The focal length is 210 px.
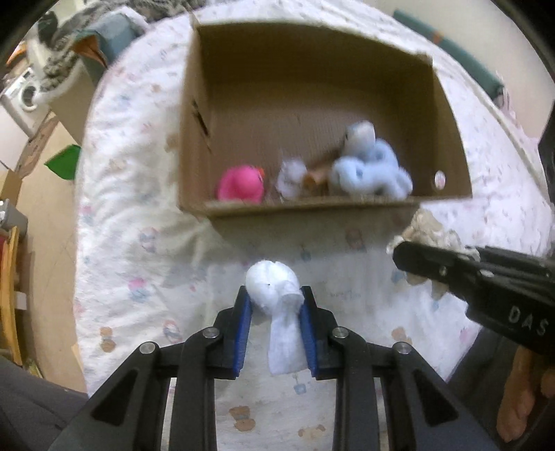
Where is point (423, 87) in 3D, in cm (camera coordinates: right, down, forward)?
(20.0, -20.0, 18.2)

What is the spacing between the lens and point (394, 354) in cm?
6.1

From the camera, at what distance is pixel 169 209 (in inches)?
8.36

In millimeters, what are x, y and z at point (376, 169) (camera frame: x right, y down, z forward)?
(88, -57, 164)

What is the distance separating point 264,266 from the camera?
115 millimetres

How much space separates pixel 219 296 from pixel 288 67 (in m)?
0.265

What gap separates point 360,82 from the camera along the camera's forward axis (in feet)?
0.716

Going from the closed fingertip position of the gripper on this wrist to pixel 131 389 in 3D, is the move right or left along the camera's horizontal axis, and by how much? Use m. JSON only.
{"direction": "left", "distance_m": 0.051}

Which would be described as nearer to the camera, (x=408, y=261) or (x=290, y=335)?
(x=290, y=335)

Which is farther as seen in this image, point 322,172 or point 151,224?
point 322,172

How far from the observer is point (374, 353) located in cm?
6.7

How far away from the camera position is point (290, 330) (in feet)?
0.323

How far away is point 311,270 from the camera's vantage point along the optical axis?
0.682 ft

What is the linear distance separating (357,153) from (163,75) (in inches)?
14.83

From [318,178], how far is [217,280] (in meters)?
0.142

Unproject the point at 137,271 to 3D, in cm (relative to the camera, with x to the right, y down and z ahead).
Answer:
(-13.9, 3.7, 18.3)

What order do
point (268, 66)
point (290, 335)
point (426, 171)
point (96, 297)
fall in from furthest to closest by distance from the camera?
point (426, 171), point (268, 66), point (96, 297), point (290, 335)

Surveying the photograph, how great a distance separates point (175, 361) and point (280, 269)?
0.072m

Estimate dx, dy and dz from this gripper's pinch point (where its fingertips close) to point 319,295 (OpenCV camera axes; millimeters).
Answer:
(45, 24, 70)

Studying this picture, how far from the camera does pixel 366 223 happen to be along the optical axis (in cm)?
22.9

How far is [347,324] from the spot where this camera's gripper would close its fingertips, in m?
0.107

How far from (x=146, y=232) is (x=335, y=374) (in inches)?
8.09

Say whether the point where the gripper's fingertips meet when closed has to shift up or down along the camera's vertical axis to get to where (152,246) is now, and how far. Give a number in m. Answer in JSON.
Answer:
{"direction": "up", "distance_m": 0.024}

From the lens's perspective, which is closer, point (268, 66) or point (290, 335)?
point (290, 335)

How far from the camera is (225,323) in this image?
8.6cm

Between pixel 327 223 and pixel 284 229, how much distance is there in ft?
0.160

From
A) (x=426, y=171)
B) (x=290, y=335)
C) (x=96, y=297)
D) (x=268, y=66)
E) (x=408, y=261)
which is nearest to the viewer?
(x=290, y=335)
